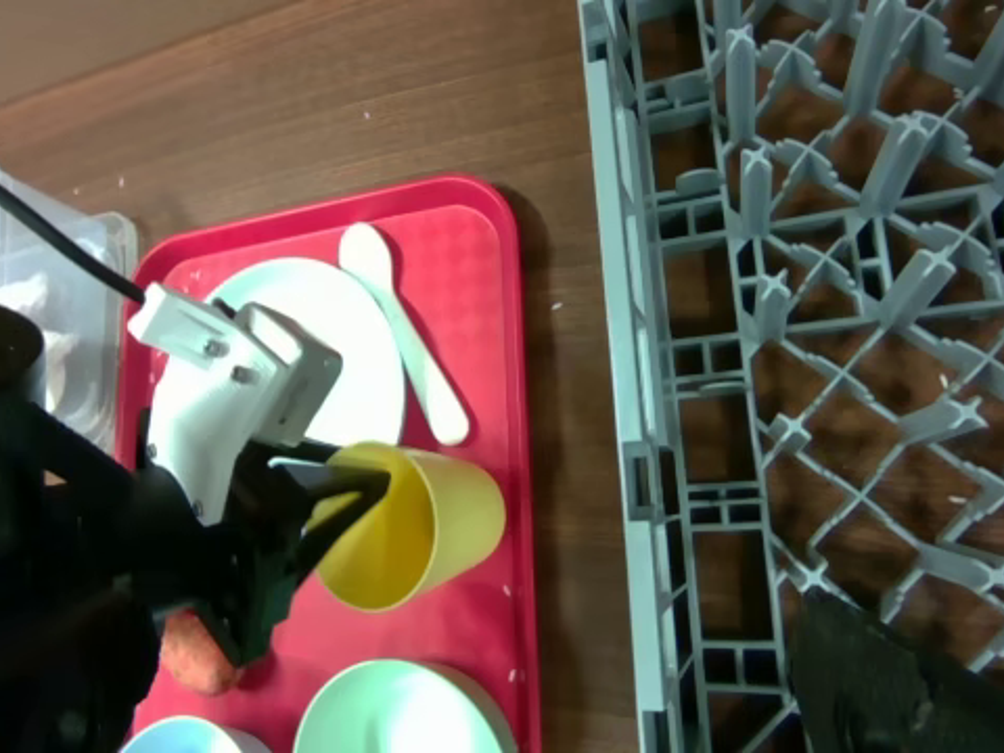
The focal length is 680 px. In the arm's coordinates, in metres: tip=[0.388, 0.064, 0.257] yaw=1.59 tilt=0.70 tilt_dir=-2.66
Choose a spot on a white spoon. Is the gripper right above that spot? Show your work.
White spoon: pixel (364, 254)
Going straight down, the gripper lands at: (630, 550)
Offset right in the picture ≈ -0.167 m
Offset up in the picture ≈ 0.166 m
Picture right, in the arm's axes = (cos(yaw), sin(yaw)) = (cos(1.59), sin(1.59)) = (-0.019, 1.000)
Picture up, in the arm's axes = (-sin(yaw), cos(yaw)) = (-1.000, -0.019)
Move = offset right * picture right + offset up * picture up = -0.167 * (-0.019, 1.000) + 0.166 * (-1.000, -0.019) = (-0.163, -0.170) m
Target = tip + move = (0.388, 0.064) + (-0.163, -0.170) = (0.225, -0.106) m
Length of the move = sqrt((-0.163)^2 + (-0.170)^2) = 0.236 m
Lined up (within 0.02 m)? 0.236 >= 0.02, so no
